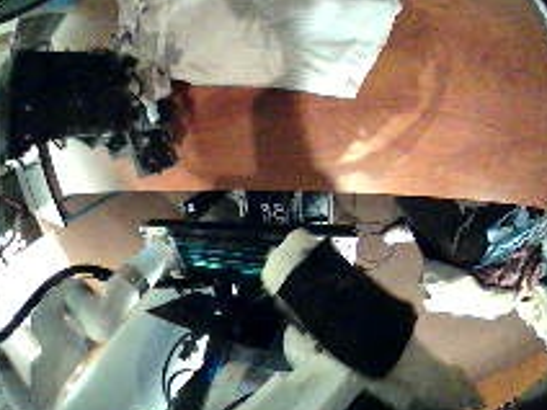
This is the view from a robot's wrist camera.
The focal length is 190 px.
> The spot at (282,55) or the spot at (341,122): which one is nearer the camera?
The spot at (282,55).
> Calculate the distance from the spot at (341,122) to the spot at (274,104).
93 millimetres.
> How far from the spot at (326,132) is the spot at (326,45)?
112 millimetres.
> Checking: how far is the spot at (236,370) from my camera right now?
206 millimetres.
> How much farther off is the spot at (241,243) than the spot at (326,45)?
261 millimetres.
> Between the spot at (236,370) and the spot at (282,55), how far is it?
404 millimetres.
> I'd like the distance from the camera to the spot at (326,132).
249 millimetres.
